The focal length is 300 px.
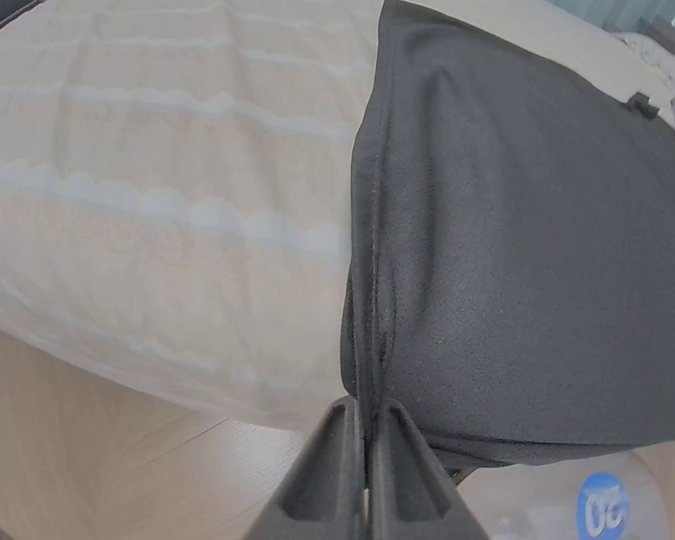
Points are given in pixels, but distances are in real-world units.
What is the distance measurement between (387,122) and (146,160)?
5.15 inches

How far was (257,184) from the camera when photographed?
0.140 meters

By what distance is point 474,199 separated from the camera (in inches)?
5.63

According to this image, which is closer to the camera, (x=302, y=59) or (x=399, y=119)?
(x=399, y=119)

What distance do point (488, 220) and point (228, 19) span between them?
276 millimetres

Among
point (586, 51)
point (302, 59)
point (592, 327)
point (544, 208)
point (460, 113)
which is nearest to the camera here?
point (592, 327)

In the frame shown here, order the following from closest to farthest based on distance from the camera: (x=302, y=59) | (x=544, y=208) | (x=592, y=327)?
(x=592, y=327) < (x=544, y=208) < (x=302, y=59)

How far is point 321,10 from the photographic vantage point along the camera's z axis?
24.9 centimetres

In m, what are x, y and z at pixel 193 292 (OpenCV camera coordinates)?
(-0.060, 0.010, 0.122)

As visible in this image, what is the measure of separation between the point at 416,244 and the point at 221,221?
0.285 ft

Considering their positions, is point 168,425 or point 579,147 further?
point 168,425

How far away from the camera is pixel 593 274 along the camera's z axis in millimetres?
131

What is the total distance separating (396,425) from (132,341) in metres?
0.130

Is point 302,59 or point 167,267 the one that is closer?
point 167,267

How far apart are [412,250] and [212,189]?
9.7 cm

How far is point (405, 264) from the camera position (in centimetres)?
12.7

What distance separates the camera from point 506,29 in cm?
33.7

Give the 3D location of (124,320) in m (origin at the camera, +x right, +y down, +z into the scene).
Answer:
(-0.099, 0.024, 0.126)

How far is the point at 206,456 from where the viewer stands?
427 mm

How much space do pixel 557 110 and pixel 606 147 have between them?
51mm

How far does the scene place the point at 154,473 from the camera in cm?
40.2

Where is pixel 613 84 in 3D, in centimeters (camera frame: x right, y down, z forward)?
(45.6, -30.4, 32.6)

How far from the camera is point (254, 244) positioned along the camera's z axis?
5.07 inches
